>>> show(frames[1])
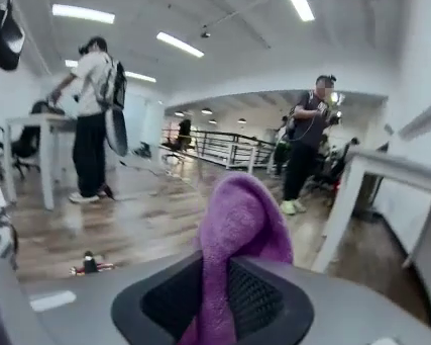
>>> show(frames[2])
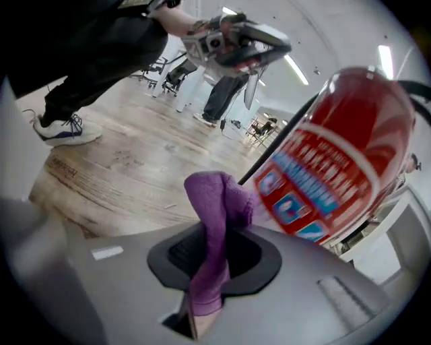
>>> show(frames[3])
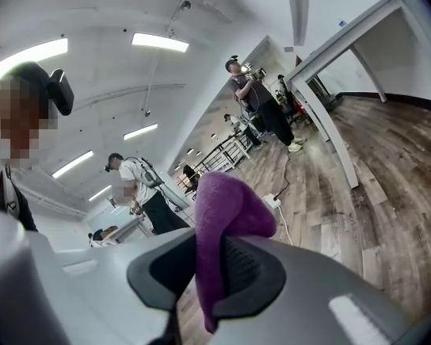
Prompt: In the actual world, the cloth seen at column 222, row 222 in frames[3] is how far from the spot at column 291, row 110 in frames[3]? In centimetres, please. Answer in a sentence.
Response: The straight-line distance between the cloth seen at column 222, row 222 in frames[3] and the spot at column 291, row 110 in frames[3] is 359.7 cm.

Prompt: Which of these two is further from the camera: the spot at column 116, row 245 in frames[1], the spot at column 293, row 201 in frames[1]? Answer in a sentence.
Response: Between the spot at column 116, row 245 in frames[1] and the spot at column 293, row 201 in frames[1], the object deeper in the scene is the spot at column 293, row 201 in frames[1].

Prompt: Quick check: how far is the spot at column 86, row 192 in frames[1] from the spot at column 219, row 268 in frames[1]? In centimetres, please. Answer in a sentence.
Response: The straight-line distance between the spot at column 86, row 192 in frames[1] and the spot at column 219, row 268 in frames[1] is 158.8 cm.

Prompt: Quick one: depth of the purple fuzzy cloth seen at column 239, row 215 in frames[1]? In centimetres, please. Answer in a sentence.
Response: The z-distance from the camera to the purple fuzzy cloth seen at column 239, row 215 in frames[1] is 10.0 cm.

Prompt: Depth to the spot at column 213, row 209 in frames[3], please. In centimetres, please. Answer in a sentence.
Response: The spot at column 213, row 209 in frames[3] sits 10.0 cm from the camera.

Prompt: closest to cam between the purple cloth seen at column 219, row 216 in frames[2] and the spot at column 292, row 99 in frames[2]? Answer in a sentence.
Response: From the camera's viewpoint, the closer of the purple cloth seen at column 219, row 216 in frames[2] and the spot at column 292, row 99 in frames[2] is the purple cloth seen at column 219, row 216 in frames[2].

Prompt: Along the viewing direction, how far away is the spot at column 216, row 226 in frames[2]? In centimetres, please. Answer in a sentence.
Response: From where the picture was taken, the spot at column 216, row 226 in frames[2] is about 9.5 cm away.

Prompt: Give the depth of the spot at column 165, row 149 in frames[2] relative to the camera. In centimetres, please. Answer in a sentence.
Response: The spot at column 165, row 149 in frames[2] has a depth from the camera of 43.7 cm.

